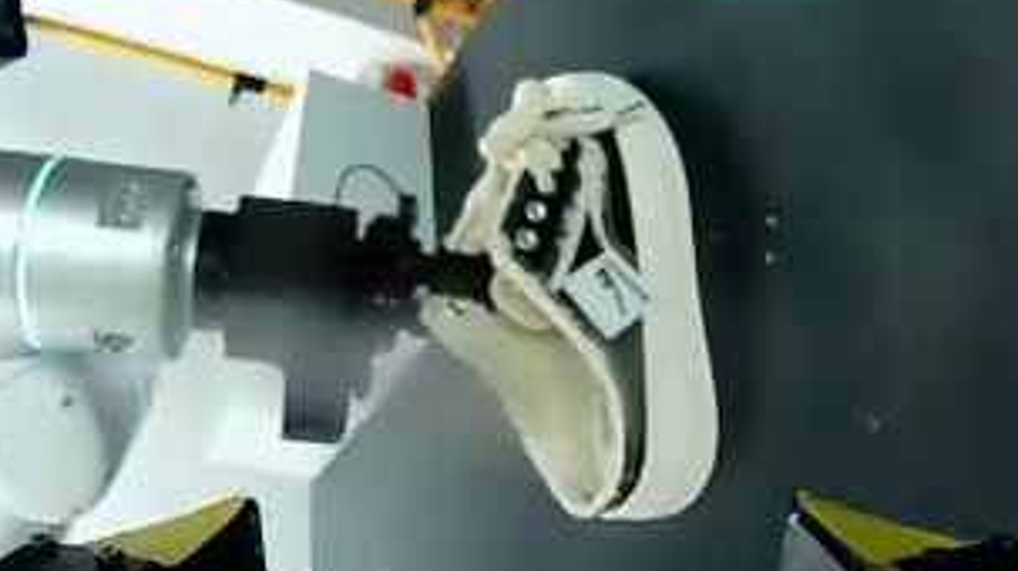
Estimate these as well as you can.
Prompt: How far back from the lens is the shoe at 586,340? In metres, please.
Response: 0.304 m

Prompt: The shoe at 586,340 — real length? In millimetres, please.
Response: 211 mm

